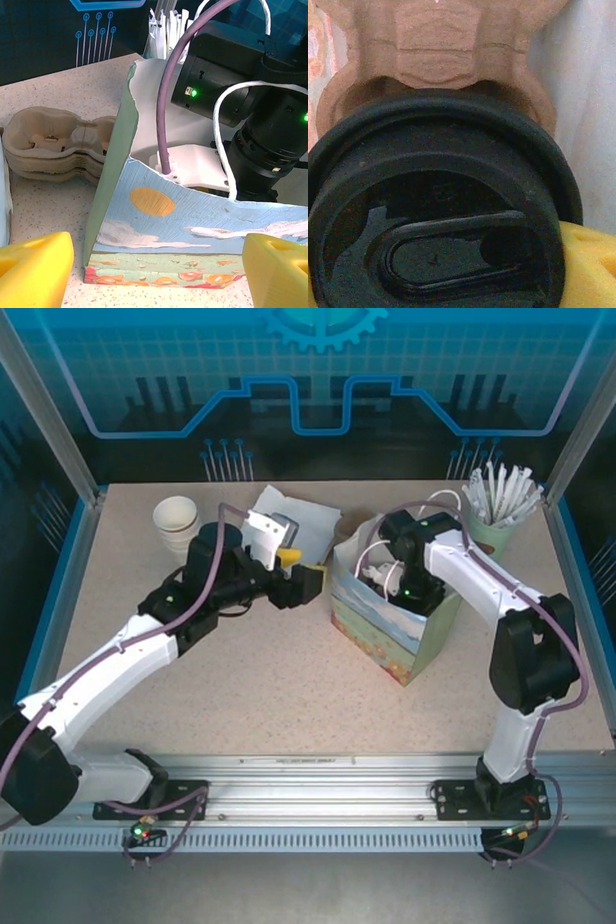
What horizontal-and-vertical displacement aligns the gripper with the takeout coffee at pixel column 434, row 190? No need to be exact. -> Left by 0 centimeters and up by 2 centimeters
